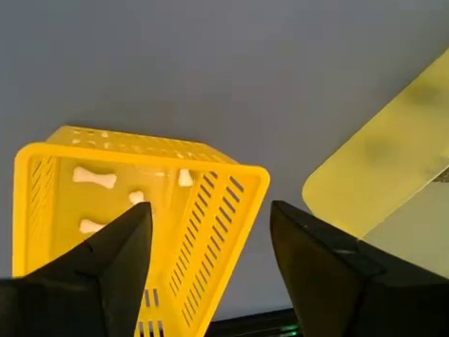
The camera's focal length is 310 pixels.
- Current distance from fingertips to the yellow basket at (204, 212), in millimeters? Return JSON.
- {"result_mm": 92}
